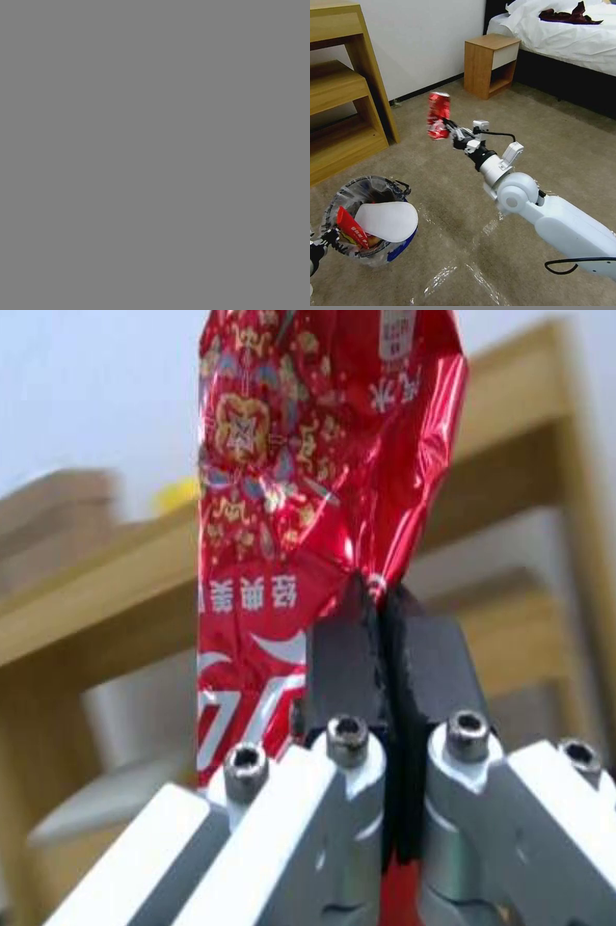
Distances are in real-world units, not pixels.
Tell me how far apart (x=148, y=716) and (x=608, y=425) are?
1322 millimetres

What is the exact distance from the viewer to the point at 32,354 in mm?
1484

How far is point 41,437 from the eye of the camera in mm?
1517

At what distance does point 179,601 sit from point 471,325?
2.853 ft

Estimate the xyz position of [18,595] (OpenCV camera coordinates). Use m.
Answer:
(-0.584, -0.034, 1.045)

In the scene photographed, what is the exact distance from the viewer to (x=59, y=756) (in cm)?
135.6

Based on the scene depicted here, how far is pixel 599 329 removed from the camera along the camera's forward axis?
103.1 centimetres

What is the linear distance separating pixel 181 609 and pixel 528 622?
3.041 feet

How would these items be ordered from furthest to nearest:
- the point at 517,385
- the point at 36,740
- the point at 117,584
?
the point at 36,740 > the point at 117,584 > the point at 517,385

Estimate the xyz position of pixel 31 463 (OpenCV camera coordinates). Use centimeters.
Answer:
(-82.5, -34.8, 153.6)

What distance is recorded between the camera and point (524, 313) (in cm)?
106.5

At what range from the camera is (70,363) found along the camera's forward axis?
4.765ft

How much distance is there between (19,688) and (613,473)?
1.441m

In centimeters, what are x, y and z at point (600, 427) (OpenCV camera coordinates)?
(62.5, -30.4, 104.7)

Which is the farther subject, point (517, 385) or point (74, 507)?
point (74, 507)

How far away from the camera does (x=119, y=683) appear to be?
5.053 feet

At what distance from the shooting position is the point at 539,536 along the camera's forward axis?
1127 mm

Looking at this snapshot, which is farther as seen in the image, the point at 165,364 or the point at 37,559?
the point at 165,364

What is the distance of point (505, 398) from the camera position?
2.163 ft

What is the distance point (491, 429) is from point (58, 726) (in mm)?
1218

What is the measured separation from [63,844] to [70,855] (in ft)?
0.071

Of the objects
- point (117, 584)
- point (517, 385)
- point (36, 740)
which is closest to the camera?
point (517, 385)

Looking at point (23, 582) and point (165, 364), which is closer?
point (23, 582)
